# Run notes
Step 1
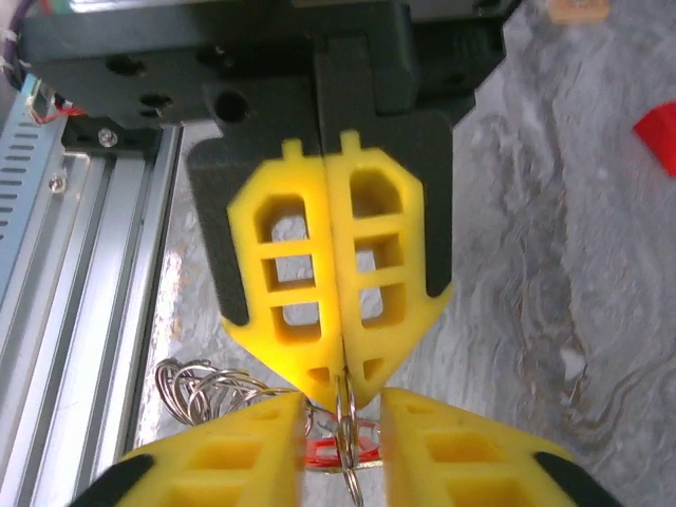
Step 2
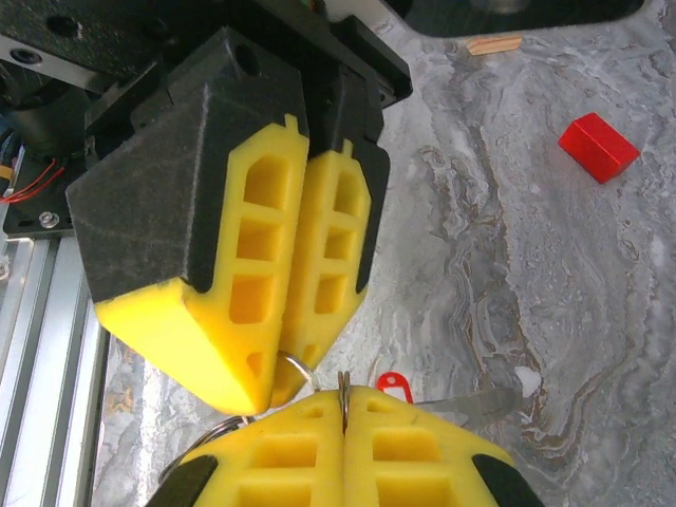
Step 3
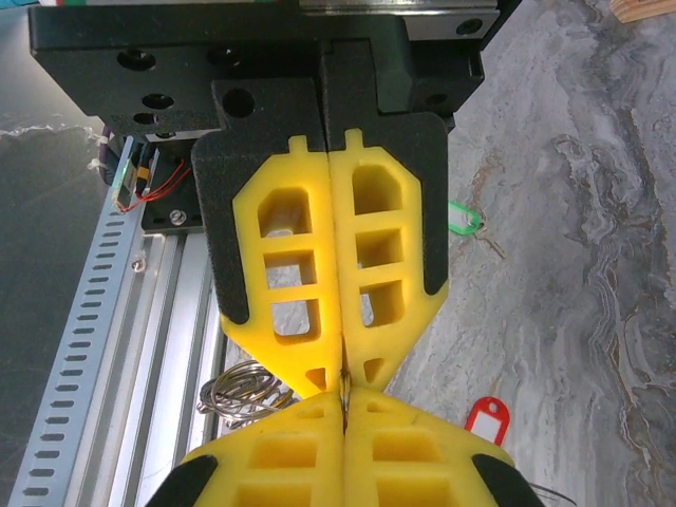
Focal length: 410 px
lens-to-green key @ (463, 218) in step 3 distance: 12.5 in
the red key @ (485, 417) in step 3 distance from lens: 10.0 in
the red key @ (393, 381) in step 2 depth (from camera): 11.3 in
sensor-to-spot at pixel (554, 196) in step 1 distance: 13.7 in
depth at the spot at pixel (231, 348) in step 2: 3.1 in
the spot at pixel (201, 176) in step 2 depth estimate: 2.7 in
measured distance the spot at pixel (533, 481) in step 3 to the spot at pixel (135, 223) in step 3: 14.0 in
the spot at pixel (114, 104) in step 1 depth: 3.5 in
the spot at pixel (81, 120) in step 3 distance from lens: 17.3 in
